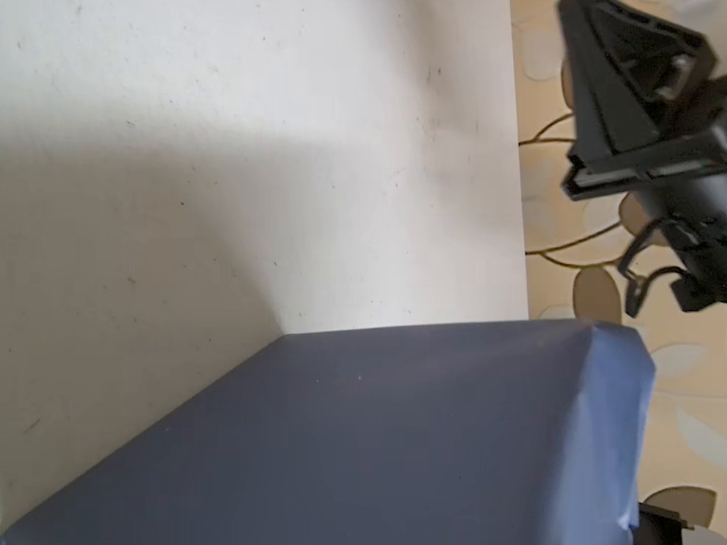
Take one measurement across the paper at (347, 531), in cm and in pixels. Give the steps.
True span ~ 15.2 cm
Edge pixels: (6, 531), (631, 531)
Span in pixels = 631 - 6 = 625 px
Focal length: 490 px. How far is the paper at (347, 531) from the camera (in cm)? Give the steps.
Depth = focal length * true span / span in pixels = 490 * 15.2 / 625 = 11.9 cm
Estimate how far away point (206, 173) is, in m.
0.186
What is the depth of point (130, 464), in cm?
14.2
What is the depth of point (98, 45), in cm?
15.0
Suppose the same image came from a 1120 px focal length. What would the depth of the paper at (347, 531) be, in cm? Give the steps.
Depth = focal length * true span / span in pixels = 1120 * 15.2 / 625 = 27.2 cm
